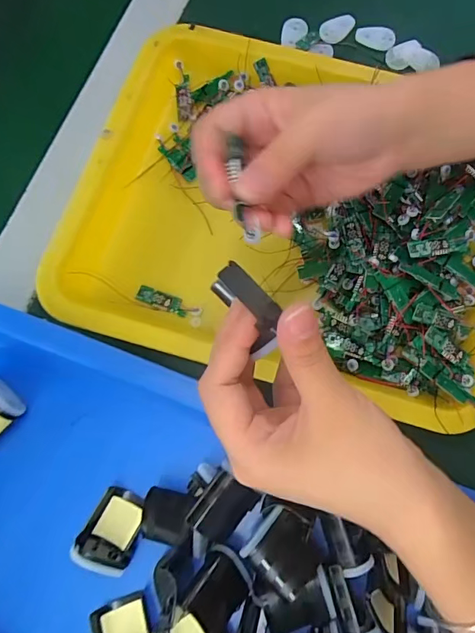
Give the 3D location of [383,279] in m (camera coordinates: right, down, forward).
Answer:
(0.102, -0.027, 0.275)

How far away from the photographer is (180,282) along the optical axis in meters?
0.342

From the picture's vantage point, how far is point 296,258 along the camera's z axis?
0.315 metres

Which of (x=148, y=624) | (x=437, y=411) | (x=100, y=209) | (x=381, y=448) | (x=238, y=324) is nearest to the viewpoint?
(x=381, y=448)

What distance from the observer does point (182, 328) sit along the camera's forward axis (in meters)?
0.320

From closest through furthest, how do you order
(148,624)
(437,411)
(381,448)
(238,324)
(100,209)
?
(381,448) < (238,324) < (437,411) < (148,624) < (100,209)

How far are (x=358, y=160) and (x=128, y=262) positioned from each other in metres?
0.204

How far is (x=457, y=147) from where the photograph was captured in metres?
0.224

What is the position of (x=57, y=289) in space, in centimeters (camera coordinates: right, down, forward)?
(-12.1, -2.2, 32.6)

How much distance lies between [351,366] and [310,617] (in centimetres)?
15.5

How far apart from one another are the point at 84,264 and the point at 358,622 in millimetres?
292

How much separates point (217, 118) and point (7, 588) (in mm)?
322

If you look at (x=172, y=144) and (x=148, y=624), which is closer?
(x=148, y=624)

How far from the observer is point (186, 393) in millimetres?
290

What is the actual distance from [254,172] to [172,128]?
21.5 cm

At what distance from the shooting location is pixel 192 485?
293 mm

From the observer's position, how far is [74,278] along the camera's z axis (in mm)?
330

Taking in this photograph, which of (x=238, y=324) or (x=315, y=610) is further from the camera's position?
(x=315, y=610)

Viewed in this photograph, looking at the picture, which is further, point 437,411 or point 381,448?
point 437,411

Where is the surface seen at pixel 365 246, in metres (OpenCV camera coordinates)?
(0.096, -0.052, 0.294)

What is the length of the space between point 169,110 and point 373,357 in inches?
10.56

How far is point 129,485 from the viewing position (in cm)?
31.5

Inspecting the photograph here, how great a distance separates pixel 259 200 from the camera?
0.598 feet
